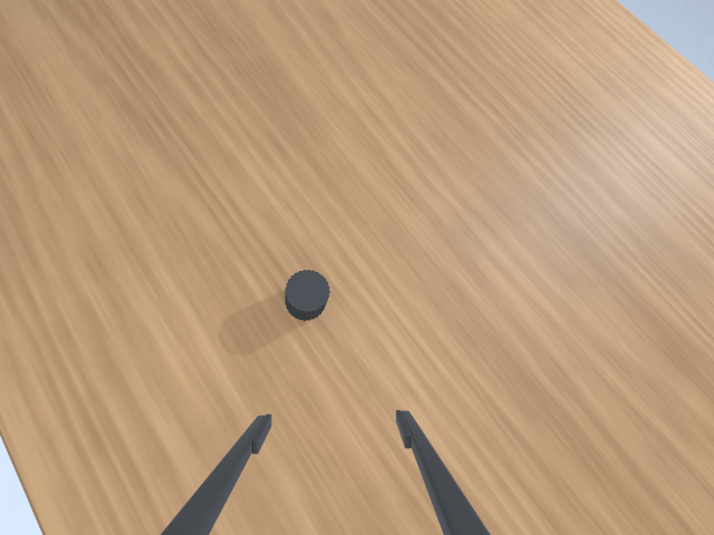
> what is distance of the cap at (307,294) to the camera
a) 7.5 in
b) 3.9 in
a) 7.5 in
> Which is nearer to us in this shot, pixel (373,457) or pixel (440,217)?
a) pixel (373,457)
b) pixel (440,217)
a) pixel (373,457)
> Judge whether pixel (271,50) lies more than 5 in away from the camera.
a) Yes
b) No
a) Yes
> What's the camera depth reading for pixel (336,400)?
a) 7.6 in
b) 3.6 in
a) 7.6 in
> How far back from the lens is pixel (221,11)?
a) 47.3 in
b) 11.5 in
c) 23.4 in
b) 11.5 in
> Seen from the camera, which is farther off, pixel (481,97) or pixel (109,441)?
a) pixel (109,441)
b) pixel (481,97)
b) pixel (481,97)
